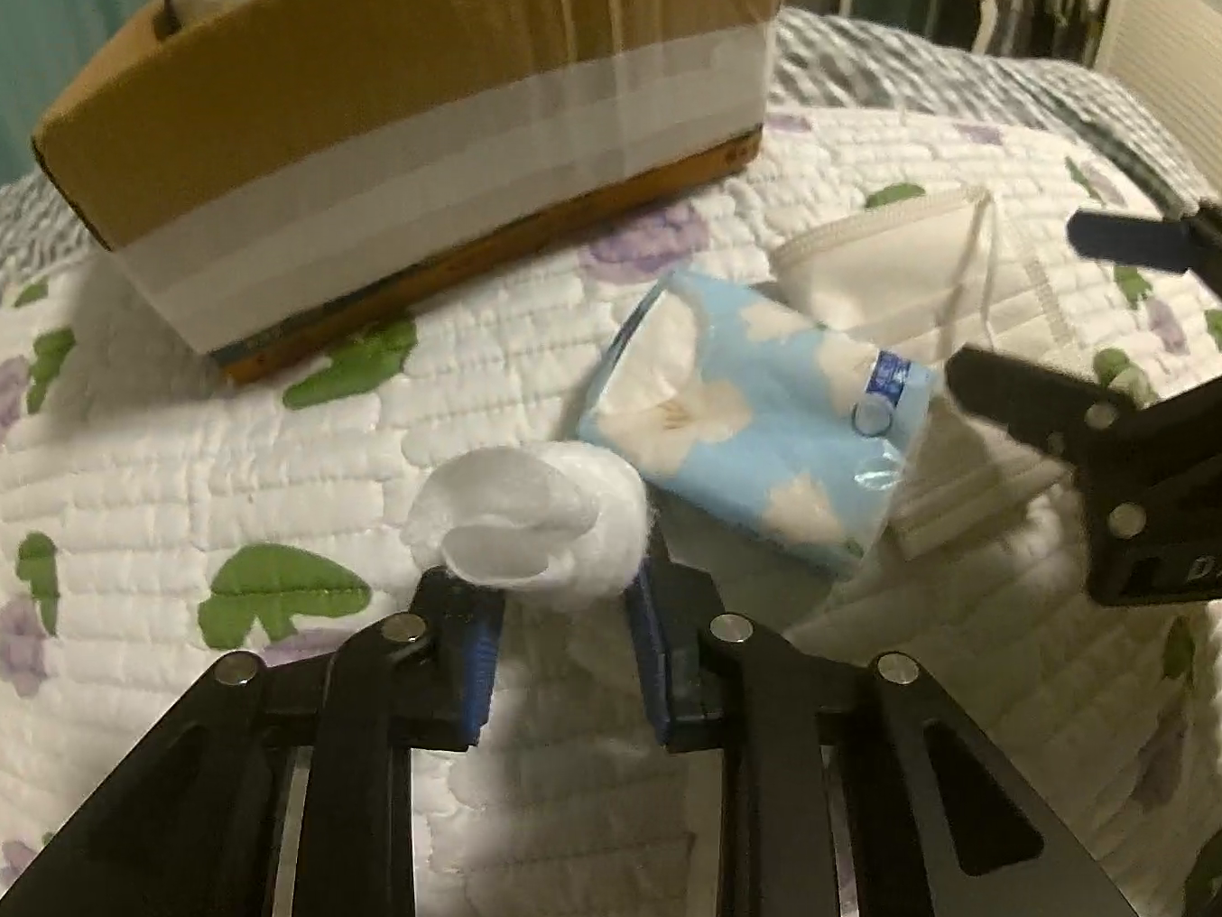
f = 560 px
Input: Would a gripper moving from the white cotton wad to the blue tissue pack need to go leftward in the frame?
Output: no
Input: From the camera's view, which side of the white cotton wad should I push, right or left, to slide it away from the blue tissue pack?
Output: right
